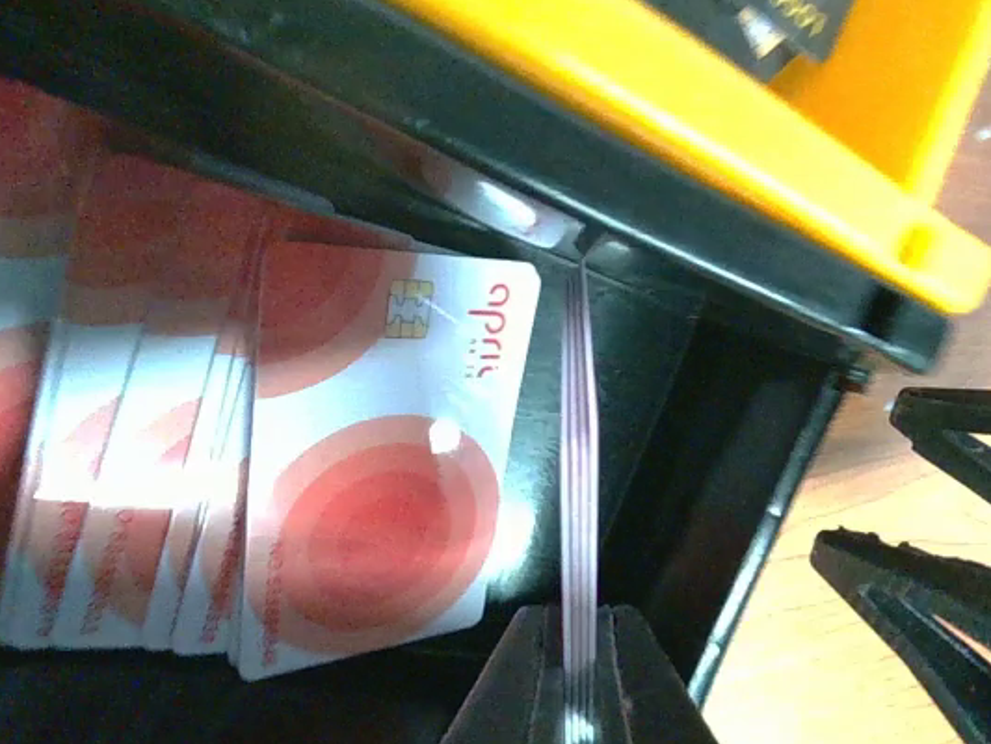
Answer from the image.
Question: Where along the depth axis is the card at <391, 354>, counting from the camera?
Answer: 13.7 cm, roughly.

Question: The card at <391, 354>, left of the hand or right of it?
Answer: It's left for the card at <391, 354>.

